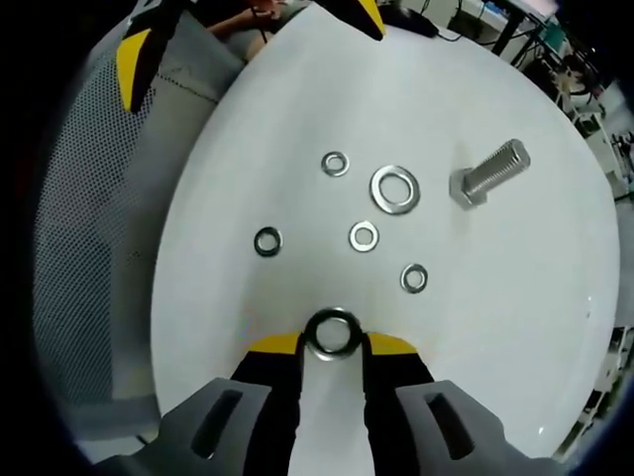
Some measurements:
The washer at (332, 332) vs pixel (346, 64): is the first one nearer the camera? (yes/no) yes
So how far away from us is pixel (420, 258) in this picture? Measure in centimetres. Roughly 12.7 centimetres.
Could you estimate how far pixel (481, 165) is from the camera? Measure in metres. Looks like 0.098 metres.
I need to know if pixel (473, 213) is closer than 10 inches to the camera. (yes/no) yes
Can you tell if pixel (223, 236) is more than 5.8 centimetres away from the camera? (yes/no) yes
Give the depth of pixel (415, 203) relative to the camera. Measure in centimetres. Somewhere near 13.2 centimetres.
